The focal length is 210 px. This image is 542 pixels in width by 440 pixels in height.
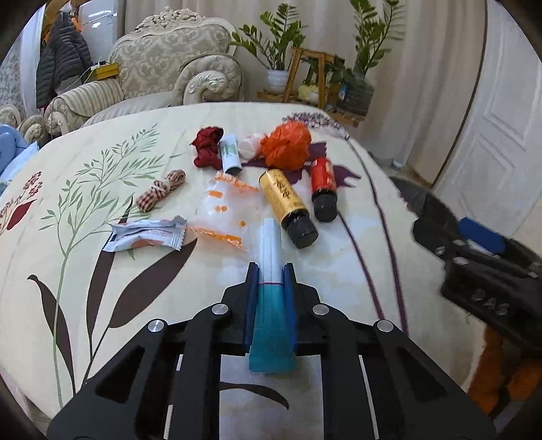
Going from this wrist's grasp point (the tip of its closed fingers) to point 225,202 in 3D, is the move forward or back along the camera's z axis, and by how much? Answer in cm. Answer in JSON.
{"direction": "forward", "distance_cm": 2.2}

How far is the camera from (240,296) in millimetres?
88

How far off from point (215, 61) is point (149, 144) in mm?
744

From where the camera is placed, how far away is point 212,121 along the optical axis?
0.31m

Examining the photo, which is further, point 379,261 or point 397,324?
point 379,261

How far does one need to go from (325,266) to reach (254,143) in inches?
5.98

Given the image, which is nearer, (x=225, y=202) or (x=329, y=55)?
(x=225, y=202)

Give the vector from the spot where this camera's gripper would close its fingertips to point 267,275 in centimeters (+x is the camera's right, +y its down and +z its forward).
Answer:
(-0.2, -0.3, -1.5)

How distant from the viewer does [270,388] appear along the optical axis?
85 mm

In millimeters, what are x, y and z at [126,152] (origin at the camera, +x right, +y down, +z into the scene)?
(-207, -95, 234)

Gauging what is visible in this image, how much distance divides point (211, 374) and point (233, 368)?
60 millimetres

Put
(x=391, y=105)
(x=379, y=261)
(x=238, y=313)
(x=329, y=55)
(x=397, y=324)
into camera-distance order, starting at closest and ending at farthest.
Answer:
(x=238, y=313) < (x=397, y=324) < (x=379, y=261) < (x=329, y=55) < (x=391, y=105)

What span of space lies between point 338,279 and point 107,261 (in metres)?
0.17

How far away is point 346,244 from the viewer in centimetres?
15.7

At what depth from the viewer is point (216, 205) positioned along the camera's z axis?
0.493 ft

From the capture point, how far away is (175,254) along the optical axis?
0.14m

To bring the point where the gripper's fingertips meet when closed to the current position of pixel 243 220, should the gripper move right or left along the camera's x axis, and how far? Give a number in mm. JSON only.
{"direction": "left", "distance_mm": 22}

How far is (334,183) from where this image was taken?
184mm

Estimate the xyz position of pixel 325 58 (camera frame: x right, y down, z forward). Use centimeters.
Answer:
(23.5, -70.7, 70.1)

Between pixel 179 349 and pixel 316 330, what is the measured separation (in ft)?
0.17

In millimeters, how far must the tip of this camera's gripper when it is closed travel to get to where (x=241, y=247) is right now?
30

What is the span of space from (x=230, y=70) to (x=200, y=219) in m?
0.90

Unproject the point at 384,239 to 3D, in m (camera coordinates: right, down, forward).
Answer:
(0.097, 0.018, 0.162)

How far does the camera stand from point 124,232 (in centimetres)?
13.7

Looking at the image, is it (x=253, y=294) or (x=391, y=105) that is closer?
(x=253, y=294)

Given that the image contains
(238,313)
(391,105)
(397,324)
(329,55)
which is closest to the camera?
(238,313)

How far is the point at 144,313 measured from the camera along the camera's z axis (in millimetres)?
105
